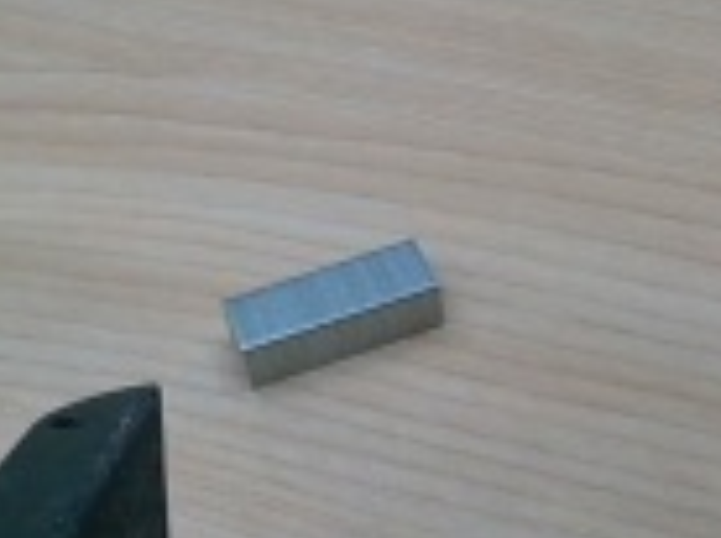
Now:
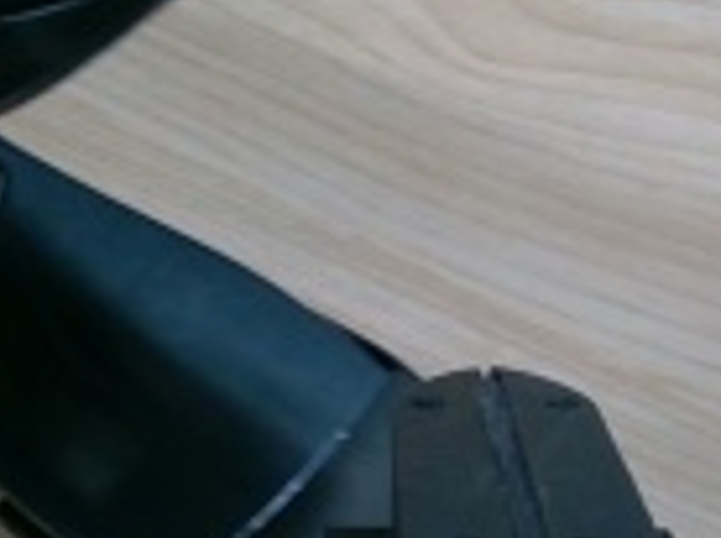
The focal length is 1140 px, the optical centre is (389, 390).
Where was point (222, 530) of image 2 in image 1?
out of view
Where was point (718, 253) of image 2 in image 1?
[0, 266]
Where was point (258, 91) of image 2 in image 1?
out of view
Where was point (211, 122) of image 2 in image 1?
out of view
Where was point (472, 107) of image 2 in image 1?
out of view
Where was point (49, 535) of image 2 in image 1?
out of view
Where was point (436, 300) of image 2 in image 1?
out of view
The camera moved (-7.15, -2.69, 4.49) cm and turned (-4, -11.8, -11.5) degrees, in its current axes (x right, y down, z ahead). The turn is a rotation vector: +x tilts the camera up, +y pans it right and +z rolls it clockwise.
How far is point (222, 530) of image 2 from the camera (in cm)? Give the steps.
Match in image 1: out of view, so can't triangulate
Depth by eye: about 14.2 cm
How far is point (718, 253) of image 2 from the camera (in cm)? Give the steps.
Match in image 1: (0, 266)
Lens distortion: small
With the camera's turn undone = (0, 266) rotated by (4, 11.8, 11.5) degrees = (282, 142)
Shift in x = 282 - 718 = -436 px
Pixels from centre = 282 - 389 = -107 px
Depth = (focal length * move right - pixels from centre * move ahead) / shift = (1140 * (-7.15) - (-107) * 4.49) / (-436) = (-8151 - (-480.43)) / (-436) = -7670.57 / (-436) = 17.6 cm
